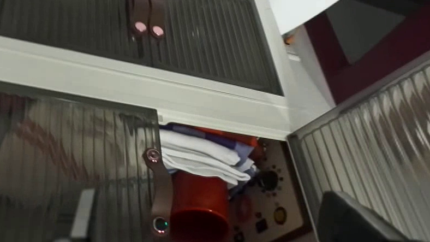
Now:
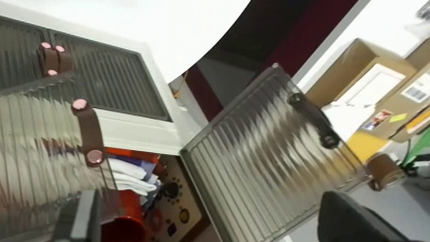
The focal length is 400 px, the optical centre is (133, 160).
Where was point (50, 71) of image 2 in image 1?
[137, 24]
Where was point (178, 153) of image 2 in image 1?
[284, 138]
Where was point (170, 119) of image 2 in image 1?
[280, 92]
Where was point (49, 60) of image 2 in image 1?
[138, 9]
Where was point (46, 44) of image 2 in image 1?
out of view
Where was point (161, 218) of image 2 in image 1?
[251, 209]
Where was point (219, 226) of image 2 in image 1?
out of view
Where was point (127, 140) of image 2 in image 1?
[221, 120]
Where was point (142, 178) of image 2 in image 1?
[233, 165]
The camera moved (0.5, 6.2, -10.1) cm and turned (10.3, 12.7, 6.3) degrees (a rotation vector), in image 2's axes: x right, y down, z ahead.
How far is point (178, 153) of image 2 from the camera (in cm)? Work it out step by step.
Match in image 1: (284, 138)
Lens distortion: small
Without the rotation = (284, 138) rotated by (-10.3, -12.7, -6.3) degrees = (190, 199)
Disparity in y = 199 - 153 = 46 px
Pixels from centre = 199 - 160 = 39 px
Depth = (focal length * move down - pixels from centre * move ahead) / disparity = (400 * 6.2 - 39 * (-10.1)) / 46 = (2480 - (-393.9)) / 46 = 2873.9 / 46 = 62.5 cm
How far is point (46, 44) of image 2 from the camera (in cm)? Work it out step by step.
Match in image 1: out of view, so can't triangulate
Depth ~ 65.8 cm
